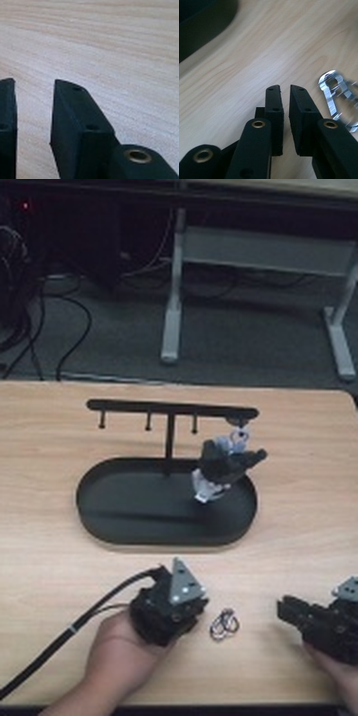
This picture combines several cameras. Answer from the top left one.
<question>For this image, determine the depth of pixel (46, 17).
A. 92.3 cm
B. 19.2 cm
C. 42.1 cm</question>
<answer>B</answer>
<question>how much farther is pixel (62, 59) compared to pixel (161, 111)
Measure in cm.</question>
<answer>2.3 cm.</answer>
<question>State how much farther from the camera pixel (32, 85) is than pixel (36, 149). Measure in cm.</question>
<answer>2.2 cm.</answer>
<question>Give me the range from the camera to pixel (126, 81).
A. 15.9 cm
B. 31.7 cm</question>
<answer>A</answer>
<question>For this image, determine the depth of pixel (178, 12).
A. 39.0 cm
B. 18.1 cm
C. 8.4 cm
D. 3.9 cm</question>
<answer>B</answer>
